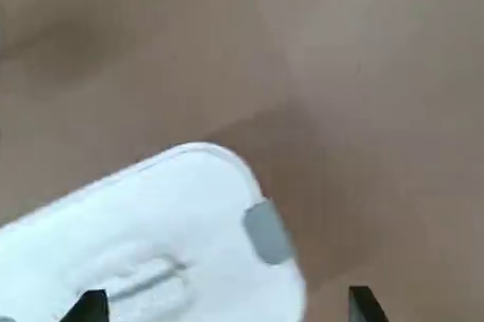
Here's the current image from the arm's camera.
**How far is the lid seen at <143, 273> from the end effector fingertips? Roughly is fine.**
approx. 12 in

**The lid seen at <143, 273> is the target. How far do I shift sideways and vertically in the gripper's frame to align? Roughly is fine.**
left 4 in, down 4 in

